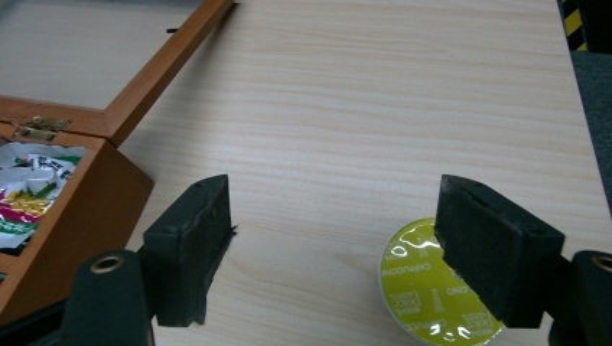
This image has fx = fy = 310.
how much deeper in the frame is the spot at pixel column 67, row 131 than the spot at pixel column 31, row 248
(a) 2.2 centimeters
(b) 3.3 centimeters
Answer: (b)
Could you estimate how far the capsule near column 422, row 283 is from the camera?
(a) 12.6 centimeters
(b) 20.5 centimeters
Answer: (a)
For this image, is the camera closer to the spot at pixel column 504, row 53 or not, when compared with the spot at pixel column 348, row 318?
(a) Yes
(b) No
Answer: (b)
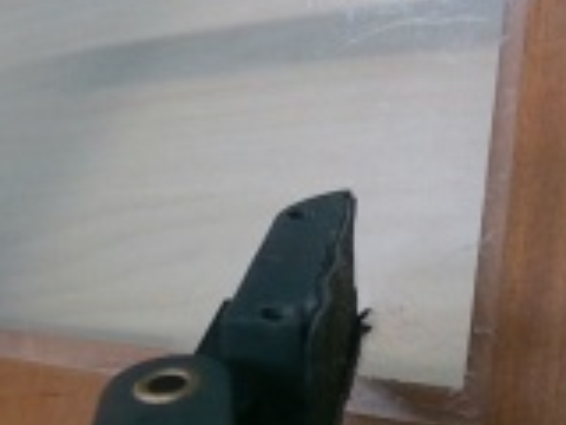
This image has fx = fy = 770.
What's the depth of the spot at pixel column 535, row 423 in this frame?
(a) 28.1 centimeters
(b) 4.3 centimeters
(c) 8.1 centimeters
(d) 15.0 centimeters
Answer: (c)
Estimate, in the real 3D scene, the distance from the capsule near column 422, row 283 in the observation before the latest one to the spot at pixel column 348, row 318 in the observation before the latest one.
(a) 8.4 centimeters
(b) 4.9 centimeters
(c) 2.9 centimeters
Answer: (b)
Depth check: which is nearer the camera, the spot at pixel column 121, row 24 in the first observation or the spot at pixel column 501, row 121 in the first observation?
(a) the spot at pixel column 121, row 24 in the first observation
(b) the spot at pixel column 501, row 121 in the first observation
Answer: (b)
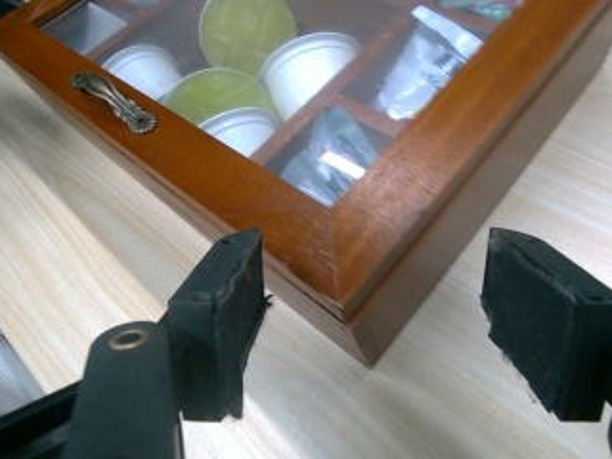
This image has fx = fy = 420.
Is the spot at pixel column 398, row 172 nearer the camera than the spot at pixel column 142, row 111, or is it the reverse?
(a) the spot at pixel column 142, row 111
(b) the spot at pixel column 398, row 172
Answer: (b)
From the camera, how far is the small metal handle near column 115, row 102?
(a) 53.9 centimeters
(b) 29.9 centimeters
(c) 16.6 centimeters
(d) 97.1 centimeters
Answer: (c)
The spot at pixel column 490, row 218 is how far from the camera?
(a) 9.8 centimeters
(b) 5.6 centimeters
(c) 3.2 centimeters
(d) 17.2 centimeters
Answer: (d)
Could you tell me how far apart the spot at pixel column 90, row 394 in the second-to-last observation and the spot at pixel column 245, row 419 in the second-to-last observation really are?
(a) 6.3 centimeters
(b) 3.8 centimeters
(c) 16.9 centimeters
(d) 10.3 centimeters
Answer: (a)
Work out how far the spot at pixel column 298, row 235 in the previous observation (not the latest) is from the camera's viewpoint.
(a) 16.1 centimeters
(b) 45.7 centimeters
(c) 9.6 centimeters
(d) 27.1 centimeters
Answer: (c)
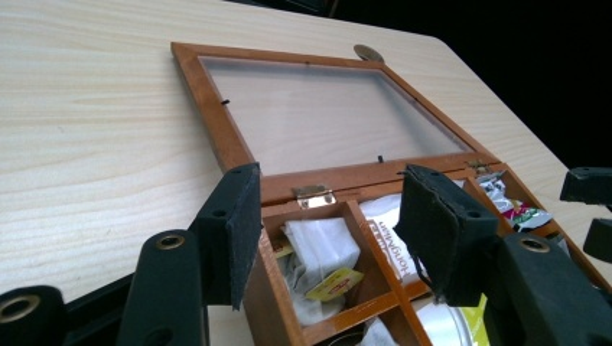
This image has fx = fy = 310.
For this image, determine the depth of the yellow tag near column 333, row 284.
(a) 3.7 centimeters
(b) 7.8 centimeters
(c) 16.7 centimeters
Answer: (c)
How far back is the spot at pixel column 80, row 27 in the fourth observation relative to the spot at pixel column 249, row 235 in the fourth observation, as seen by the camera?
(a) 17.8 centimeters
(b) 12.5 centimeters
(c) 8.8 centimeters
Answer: (a)
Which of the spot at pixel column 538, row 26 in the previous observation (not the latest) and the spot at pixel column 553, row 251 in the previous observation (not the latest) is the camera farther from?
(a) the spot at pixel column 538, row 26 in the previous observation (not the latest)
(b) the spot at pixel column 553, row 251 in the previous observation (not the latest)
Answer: (a)
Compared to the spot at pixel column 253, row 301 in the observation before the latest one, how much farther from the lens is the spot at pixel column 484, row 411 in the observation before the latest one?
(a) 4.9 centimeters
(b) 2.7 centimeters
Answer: (a)
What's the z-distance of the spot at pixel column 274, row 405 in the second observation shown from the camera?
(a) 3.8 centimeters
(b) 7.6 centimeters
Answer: (b)
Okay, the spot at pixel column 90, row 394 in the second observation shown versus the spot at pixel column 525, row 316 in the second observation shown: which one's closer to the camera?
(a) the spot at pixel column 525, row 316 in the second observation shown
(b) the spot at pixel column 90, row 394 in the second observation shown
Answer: (a)
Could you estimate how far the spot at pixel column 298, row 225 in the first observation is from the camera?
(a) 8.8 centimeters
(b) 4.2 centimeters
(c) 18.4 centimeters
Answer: (c)
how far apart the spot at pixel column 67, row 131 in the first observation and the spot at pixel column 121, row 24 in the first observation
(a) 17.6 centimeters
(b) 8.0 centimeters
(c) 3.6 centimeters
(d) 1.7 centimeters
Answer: (a)
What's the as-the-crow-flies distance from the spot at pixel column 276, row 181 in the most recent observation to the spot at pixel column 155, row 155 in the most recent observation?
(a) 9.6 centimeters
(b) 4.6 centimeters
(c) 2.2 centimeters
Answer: (a)
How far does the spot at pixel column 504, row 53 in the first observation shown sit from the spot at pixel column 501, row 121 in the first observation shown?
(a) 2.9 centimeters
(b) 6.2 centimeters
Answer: (b)
